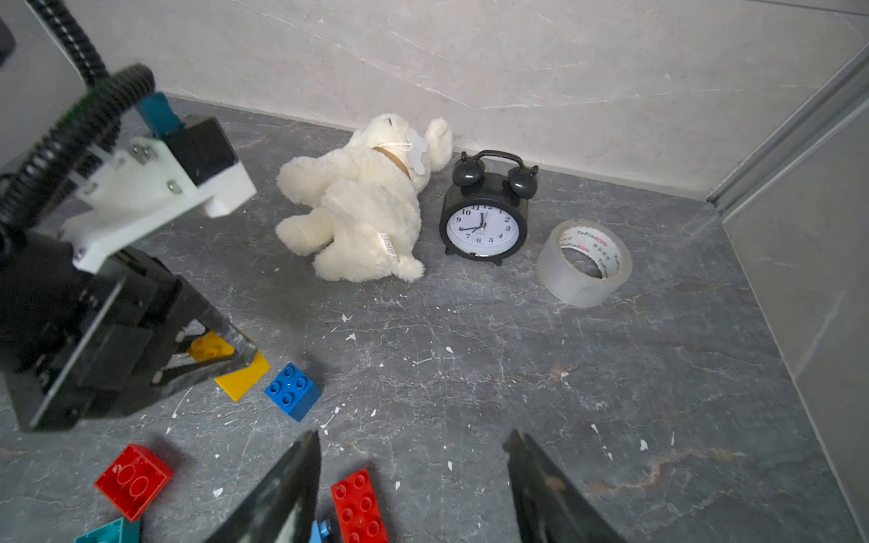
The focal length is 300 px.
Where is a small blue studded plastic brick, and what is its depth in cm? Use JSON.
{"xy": [291, 391], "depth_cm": 27.2}
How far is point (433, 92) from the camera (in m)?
0.491
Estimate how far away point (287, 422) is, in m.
0.294
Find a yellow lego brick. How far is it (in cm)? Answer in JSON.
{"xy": [209, 347], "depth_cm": 19.4}
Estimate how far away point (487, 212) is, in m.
0.353
